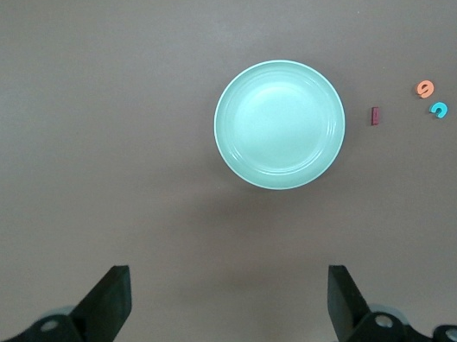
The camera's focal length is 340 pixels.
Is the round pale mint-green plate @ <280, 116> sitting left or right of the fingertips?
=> Right.
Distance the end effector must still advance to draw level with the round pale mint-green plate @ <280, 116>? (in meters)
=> 0.366 m.
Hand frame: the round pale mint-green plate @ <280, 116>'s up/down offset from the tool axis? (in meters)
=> Up 0.077 m.
